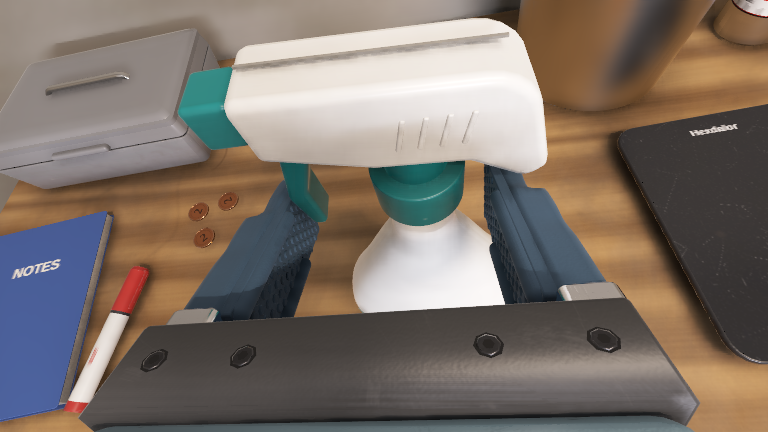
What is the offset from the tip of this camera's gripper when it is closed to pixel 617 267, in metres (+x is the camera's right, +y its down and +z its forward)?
(0.199, 0.054, 0.158)

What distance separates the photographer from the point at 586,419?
0.048 metres

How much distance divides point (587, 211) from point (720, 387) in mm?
160

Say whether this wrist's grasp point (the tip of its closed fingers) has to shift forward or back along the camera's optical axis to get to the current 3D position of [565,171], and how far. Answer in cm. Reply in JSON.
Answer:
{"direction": "forward", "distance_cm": 21.0}

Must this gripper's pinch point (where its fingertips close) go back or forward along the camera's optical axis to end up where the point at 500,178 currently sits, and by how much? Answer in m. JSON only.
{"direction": "back", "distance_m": 0.030}

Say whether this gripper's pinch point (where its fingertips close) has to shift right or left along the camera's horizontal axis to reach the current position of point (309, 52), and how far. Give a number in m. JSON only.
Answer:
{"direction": "left", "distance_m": 0.023}

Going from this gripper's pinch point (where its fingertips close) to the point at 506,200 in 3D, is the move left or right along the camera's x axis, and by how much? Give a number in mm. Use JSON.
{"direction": "right", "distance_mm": 33}

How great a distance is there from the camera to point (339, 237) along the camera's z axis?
0.369 meters

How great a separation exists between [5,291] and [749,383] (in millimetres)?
694

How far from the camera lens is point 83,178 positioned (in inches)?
17.98

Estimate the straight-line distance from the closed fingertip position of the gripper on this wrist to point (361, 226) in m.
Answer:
0.221

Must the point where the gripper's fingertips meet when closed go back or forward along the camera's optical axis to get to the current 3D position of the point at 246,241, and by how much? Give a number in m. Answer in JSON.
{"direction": "back", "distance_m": 0.040}

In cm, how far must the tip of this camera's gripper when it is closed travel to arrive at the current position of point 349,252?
21.5

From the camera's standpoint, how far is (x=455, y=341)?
60mm

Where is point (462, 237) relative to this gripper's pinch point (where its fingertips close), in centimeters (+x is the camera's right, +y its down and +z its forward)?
(3.1, 1.9, 1.0)

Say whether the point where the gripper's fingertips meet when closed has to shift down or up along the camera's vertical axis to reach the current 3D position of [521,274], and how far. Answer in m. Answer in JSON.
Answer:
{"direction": "down", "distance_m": 0.023}

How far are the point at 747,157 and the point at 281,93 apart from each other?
42.4cm

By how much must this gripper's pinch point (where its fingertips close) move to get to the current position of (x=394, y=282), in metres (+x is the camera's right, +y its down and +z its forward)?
(0.000, 0.043, 0.029)

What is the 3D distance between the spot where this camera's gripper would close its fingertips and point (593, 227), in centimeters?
26.1

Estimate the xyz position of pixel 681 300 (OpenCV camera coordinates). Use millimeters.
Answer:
(243, 69, 291)
